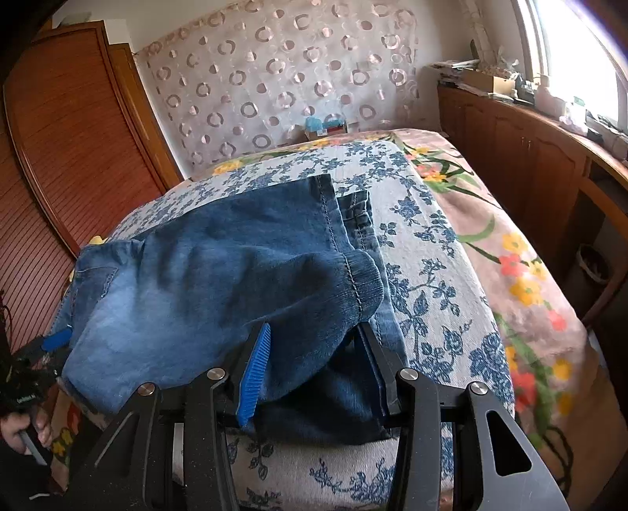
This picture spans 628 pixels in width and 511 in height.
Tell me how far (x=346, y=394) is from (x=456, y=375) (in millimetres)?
66

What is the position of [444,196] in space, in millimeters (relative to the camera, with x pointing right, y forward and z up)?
(415, 659, 226)

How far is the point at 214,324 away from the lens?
17.0cm

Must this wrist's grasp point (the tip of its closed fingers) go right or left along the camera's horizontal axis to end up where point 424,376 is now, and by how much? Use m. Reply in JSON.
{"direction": "right", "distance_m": 0.039}

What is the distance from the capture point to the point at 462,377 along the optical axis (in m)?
0.11

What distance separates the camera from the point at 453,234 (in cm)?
19.0

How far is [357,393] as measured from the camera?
11.1 cm

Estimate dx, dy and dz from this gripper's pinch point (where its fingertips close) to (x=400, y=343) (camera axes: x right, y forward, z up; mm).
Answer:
(50, 1, -7)

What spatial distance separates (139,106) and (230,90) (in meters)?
0.89

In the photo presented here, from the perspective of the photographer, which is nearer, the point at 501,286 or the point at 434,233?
the point at 434,233

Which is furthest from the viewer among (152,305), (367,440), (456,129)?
(456,129)

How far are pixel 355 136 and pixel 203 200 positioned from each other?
1.12 metres

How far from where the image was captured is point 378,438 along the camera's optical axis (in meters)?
0.10

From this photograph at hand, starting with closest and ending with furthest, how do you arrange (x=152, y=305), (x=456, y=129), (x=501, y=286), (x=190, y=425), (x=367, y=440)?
(x=190, y=425), (x=367, y=440), (x=152, y=305), (x=501, y=286), (x=456, y=129)

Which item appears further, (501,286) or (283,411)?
(501,286)

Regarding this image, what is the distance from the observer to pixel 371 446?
99 mm

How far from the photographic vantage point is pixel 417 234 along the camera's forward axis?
204 mm

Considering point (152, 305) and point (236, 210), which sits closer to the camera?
point (152, 305)

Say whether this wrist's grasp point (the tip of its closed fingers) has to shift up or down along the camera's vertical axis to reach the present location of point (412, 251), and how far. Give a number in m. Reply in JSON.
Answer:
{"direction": "up", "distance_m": 0.051}

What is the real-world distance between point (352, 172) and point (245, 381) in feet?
1.03

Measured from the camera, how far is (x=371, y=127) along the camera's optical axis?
1.73 meters

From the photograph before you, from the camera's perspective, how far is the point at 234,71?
1.39 meters

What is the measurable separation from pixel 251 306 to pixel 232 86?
2102 millimetres

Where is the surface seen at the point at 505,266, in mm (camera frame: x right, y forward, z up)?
(440, 426, 5)

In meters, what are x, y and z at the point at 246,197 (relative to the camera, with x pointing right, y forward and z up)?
(-0.071, 0.243, 0.075)

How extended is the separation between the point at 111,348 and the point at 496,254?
2.286 ft

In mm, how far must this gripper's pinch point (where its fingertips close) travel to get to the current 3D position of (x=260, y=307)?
52
